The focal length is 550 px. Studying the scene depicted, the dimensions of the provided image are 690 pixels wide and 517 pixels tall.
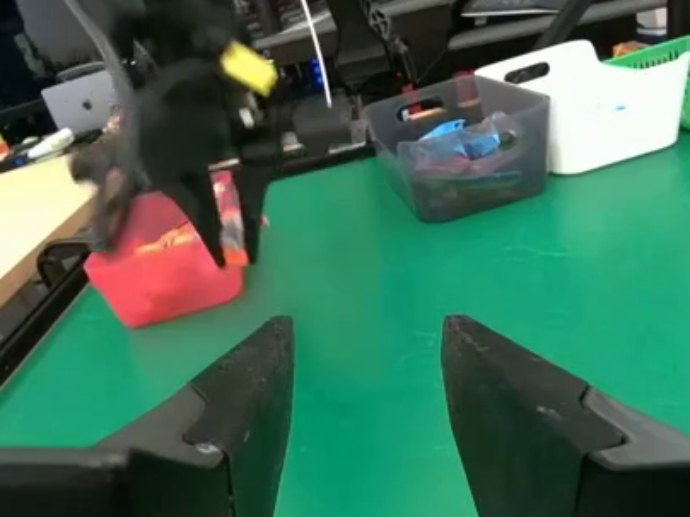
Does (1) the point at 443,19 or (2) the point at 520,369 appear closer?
(2) the point at 520,369

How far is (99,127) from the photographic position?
7.175ft

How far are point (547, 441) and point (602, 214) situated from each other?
1.421ft

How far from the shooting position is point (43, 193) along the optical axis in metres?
0.948

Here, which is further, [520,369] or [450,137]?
[450,137]

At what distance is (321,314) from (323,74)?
73.5cm

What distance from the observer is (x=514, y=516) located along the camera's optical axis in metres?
0.078

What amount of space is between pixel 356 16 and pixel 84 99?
6.351 ft

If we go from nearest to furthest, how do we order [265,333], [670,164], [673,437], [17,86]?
[673,437], [265,333], [670,164], [17,86]

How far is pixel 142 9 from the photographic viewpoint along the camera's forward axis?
0.844 ft

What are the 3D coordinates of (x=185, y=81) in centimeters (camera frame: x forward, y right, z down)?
(28.7, -8.5, -9.4)

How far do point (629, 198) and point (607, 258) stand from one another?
9.6 centimetres

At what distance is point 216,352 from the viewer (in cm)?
41.1

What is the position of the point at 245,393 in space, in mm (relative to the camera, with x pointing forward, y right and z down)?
(72, -13, 18)

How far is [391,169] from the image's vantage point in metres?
0.549

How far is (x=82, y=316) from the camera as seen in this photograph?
0.520 metres

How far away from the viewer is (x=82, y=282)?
23.44 inches

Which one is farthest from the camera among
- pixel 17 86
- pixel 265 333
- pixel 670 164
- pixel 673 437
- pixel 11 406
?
pixel 17 86

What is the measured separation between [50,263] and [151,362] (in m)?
0.299

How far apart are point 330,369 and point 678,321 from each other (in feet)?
0.675

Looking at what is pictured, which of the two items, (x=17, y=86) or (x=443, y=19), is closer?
(x=443, y=19)

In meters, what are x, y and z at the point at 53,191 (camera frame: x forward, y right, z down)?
(0.941, -0.519, -0.118)

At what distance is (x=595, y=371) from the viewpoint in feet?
1.018
